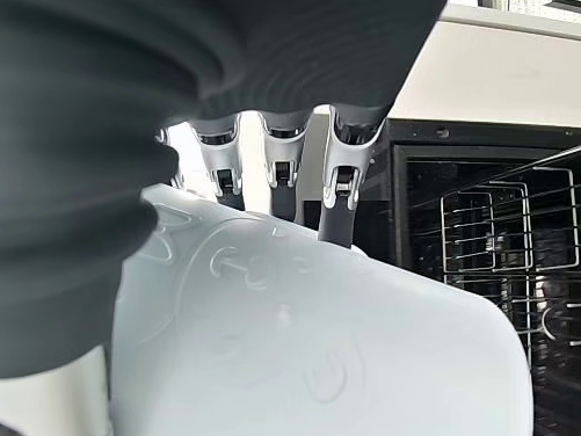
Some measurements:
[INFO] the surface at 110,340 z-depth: 65 mm
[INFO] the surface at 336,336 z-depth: 83 mm
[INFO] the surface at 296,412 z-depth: 73 mm
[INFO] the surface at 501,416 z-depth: 79 mm
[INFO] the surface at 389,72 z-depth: 82 mm
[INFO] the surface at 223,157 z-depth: 160 mm
